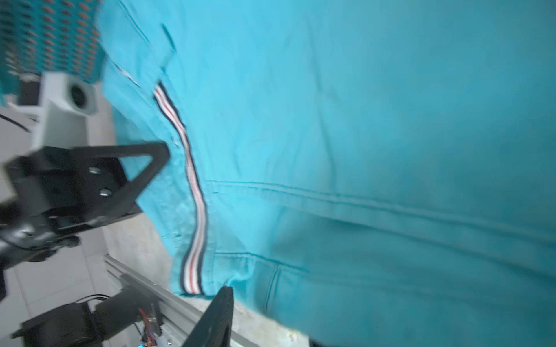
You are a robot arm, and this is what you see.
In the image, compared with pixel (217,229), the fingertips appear lower.
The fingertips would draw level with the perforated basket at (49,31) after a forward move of 18.6cm.
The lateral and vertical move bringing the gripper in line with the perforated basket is 23.9cm to the left and 12.6cm up.
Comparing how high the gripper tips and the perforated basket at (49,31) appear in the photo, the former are lower.
